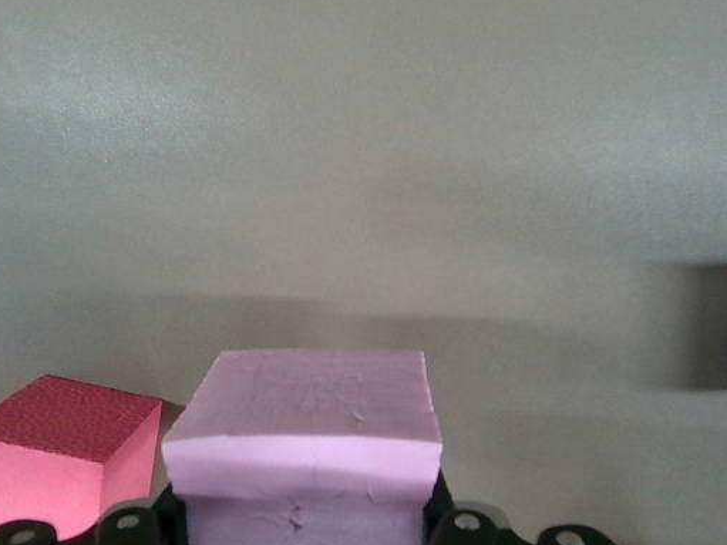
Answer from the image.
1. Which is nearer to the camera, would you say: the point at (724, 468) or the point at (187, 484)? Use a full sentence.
Looking at the point at (724, 468) and the point at (187, 484), the camera sits closer to the point at (187, 484).
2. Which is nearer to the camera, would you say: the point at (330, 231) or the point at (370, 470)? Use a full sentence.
Looking at the point at (330, 231) and the point at (370, 470), the camera sits closer to the point at (370, 470).
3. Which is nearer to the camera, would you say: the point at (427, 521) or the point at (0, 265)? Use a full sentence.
Looking at the point at (427, 521) and the point at (0, 265), the camera sits closer to the point at (427, 521).
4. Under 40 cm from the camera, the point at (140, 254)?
Yes
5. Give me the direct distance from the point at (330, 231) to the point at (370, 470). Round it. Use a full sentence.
The point at (370, 470) lies at a distance from the point at (330, 231) of about 14 cm.
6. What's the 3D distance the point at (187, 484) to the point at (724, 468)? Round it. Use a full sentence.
The point at (724, 468) lies at a distance from the point at (187, 484) of about 26 cm.
